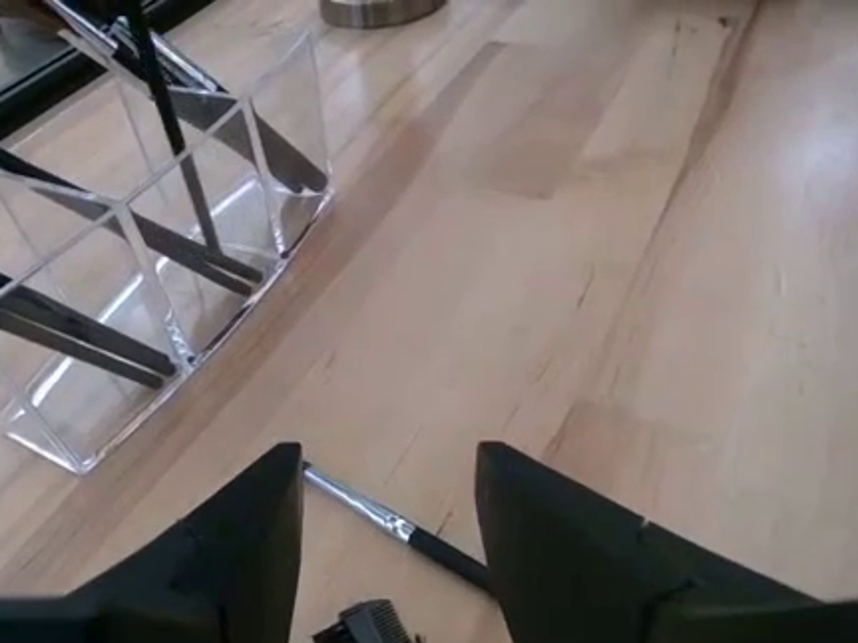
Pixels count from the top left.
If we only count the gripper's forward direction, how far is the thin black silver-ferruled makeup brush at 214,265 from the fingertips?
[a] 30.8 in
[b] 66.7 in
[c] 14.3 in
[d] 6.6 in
[d]
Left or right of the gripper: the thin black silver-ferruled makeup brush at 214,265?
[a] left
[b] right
[a]
